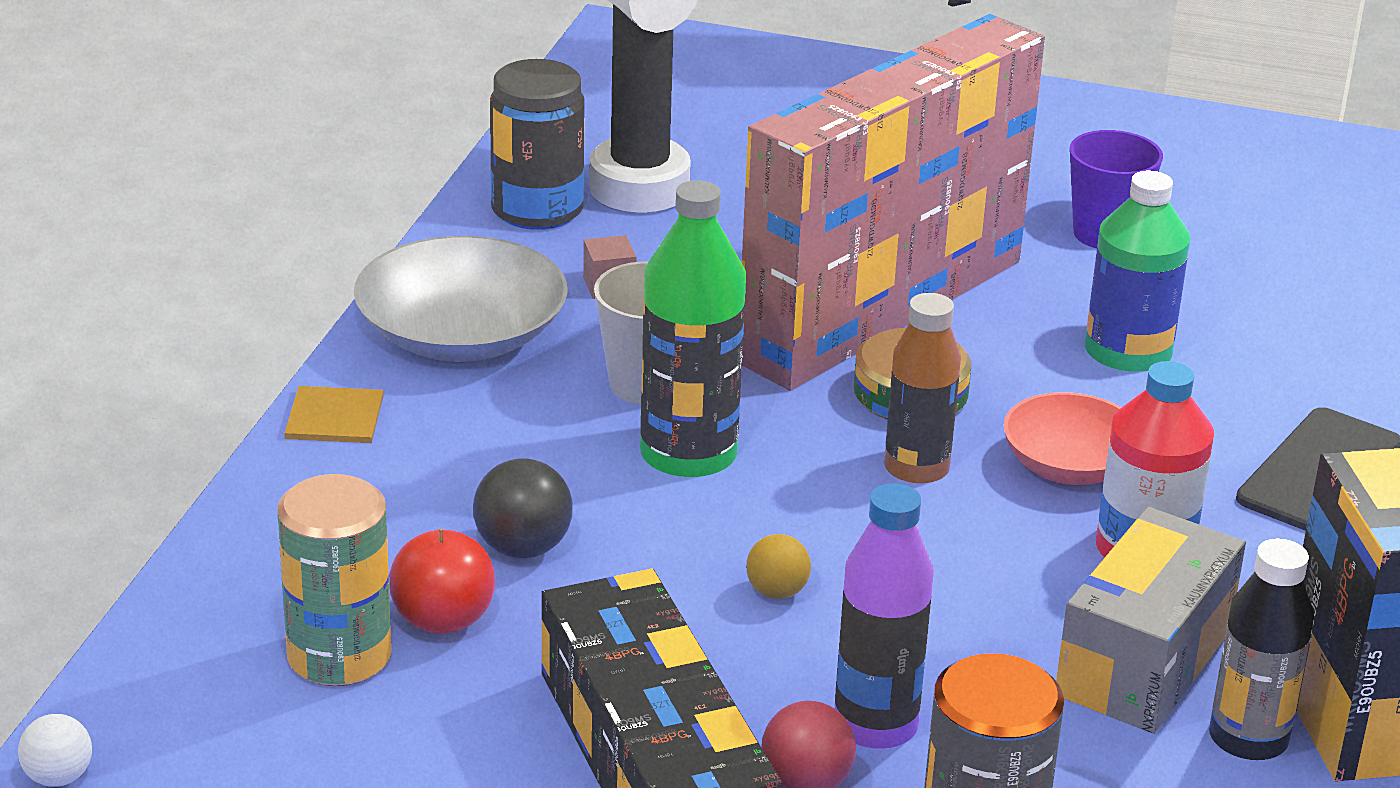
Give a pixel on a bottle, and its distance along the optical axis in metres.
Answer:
(1264,655), 1.618 metres

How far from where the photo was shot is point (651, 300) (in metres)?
1.837

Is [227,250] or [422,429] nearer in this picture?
[422,429]

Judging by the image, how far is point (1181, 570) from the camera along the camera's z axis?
1.699m

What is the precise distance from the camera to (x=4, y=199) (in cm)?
382.4

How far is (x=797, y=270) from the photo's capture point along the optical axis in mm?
1937

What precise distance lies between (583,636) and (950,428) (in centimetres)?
37.3

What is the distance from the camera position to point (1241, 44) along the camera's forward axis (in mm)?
3203

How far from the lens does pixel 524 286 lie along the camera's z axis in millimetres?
2072

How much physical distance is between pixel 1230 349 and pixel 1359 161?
354mm

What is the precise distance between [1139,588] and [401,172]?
7.867ft

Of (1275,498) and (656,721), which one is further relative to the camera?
(1275,498)

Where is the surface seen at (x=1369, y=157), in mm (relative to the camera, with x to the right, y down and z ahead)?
(580, -205, 2336)

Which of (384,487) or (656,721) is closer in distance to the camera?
(656,721)

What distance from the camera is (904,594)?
1.596 m

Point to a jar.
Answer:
[537,144]

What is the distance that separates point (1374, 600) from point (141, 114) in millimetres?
2825

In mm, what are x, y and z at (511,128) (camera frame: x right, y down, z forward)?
(-149, -210, 2132)

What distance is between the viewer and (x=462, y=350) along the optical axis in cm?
196.5
